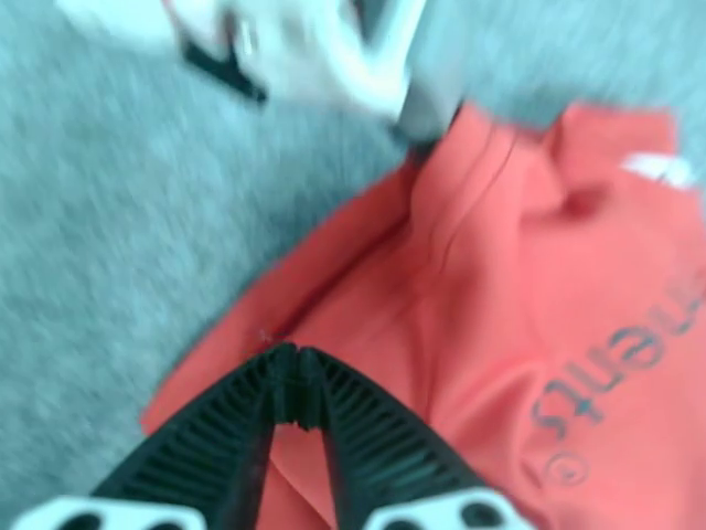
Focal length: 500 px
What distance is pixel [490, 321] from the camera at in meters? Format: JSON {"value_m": 0.148}
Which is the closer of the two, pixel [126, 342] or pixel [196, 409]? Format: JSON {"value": "pixel [196, 409]"}
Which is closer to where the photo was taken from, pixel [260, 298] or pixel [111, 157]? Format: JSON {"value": "pixel [260, 298]"}
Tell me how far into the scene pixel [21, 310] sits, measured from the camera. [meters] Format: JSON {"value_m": 0.185}
